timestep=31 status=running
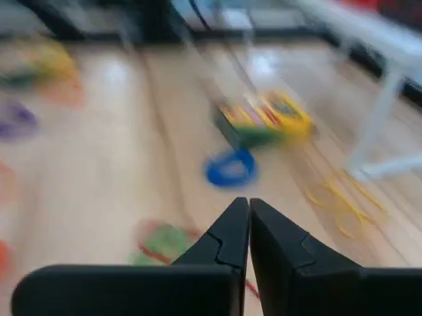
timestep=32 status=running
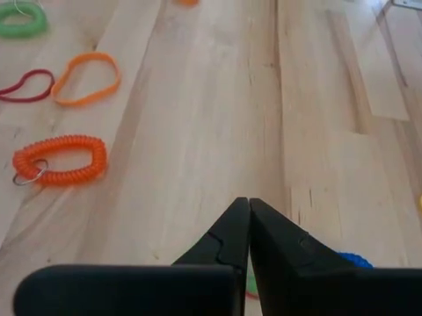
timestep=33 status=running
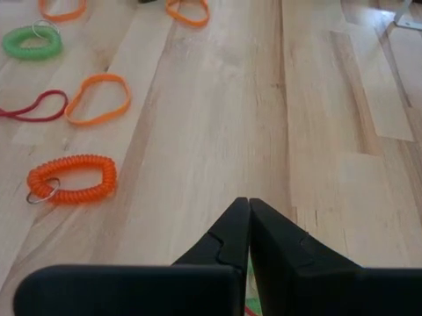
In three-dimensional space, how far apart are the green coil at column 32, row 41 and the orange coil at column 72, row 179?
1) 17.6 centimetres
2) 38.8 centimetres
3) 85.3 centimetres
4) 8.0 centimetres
1)
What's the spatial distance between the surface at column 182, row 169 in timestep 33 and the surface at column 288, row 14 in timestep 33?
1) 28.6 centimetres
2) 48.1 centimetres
1)
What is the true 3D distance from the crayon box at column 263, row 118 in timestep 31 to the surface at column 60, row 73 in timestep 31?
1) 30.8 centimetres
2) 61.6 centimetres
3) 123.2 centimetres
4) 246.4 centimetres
1)
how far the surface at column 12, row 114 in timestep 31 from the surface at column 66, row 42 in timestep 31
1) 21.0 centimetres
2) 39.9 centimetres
1)
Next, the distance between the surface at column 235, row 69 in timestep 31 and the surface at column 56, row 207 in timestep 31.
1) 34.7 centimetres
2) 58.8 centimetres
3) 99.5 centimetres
1)
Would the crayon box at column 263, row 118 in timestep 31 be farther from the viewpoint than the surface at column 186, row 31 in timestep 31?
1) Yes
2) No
2)
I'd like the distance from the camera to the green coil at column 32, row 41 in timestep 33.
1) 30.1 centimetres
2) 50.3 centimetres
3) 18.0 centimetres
1)
